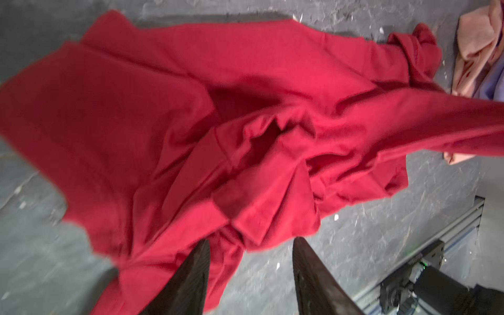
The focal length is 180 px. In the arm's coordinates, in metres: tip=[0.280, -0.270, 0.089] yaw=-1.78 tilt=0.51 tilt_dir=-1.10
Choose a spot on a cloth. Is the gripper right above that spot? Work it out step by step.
Cloth: pixel (219, 132)
Where the gripper would land: (235, 226)
Error right in the image ≈ -0.004 m
Error up in the image ≈ 0.057 m
Image right, in the arm's axes = (cos(yaw), sin(yaw)) = (cos(-1.78), sin(-1.78)) = (-0.208, -0.978)
Image up, in the arm's axes = (-sin(yaw), cos(yaw)) = (0.978, -0.208)
Move = error right × image right + error up × image up = -0.004 × (-0.208, -0.978) + 0.057 × (0.978, -0.208) = (0.057, -0.008) m
Goal = tip + move = (0.280, -0.270) + (0.057, -0.008) = (0.337, -0.278) m
Length of the move = √(0.057² + (-0.008)²) = 0.058 m
Lined up (within 0.02 m)? 0.058 ≥ 0.02, so no
